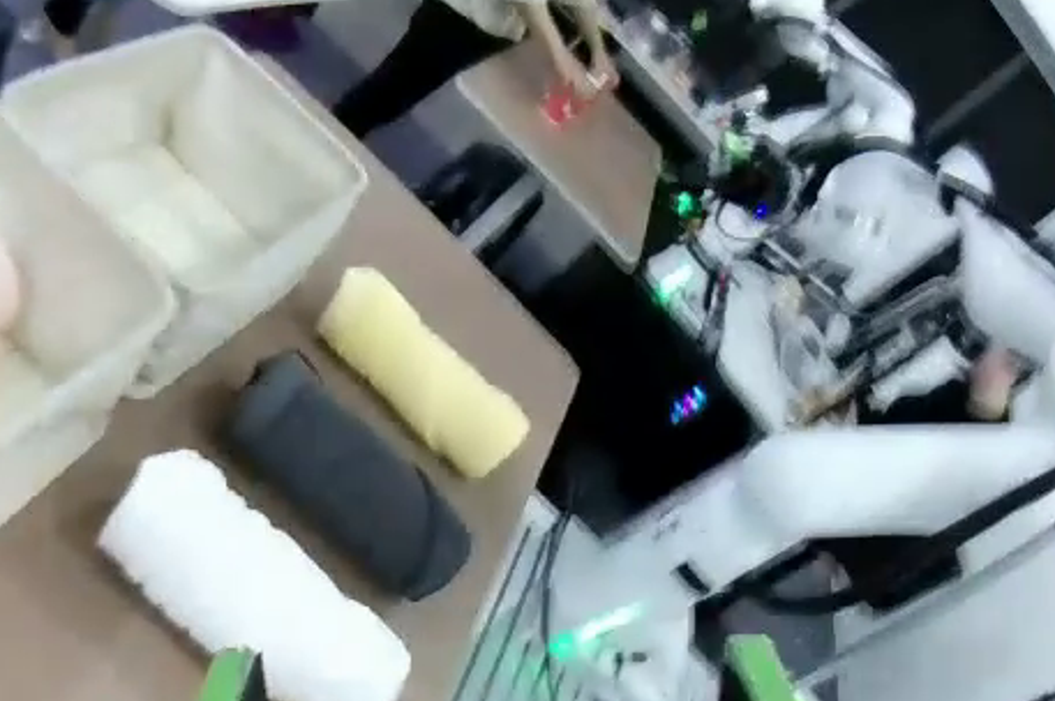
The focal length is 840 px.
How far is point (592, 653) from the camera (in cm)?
97.5
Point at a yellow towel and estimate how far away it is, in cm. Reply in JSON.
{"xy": [467, 420], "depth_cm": 74.6}
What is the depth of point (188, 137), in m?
0.723
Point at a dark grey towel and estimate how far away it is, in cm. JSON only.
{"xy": [370, 501], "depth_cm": 59.4}
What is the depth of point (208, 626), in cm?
47.2
